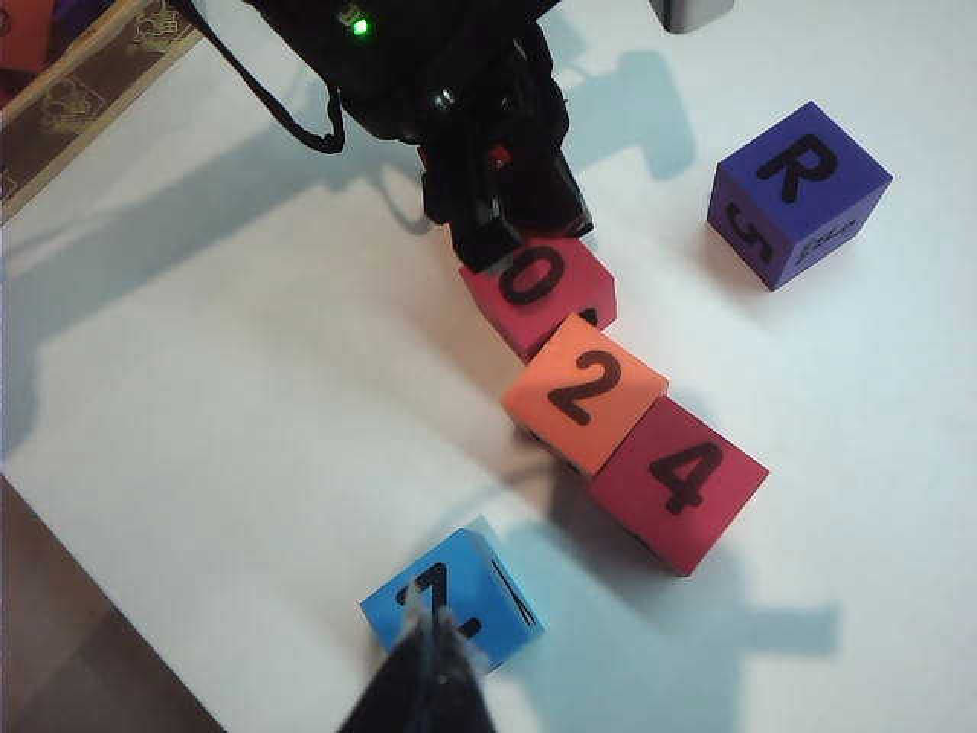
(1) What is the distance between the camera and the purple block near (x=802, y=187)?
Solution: 0.296 metres
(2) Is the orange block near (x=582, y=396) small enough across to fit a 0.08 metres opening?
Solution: Yes
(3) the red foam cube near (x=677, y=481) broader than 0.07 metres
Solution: No
